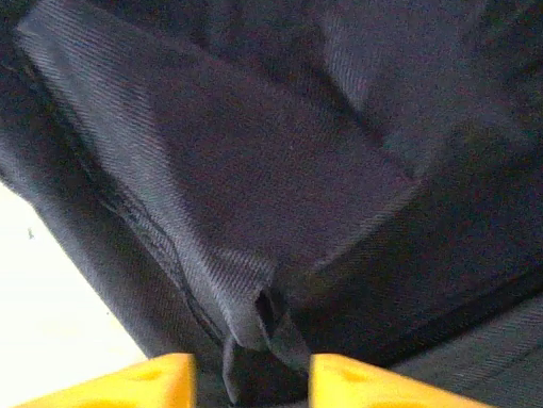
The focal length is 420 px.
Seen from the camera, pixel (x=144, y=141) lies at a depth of 117 millimetres.
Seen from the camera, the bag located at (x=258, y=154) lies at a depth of 117 millimetres.
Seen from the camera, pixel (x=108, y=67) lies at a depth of 114 millimetres.
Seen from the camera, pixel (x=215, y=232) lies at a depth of 114 millimetres.
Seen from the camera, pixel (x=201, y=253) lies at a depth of 114 millimetres.
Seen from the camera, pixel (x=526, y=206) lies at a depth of 139 millimetres.
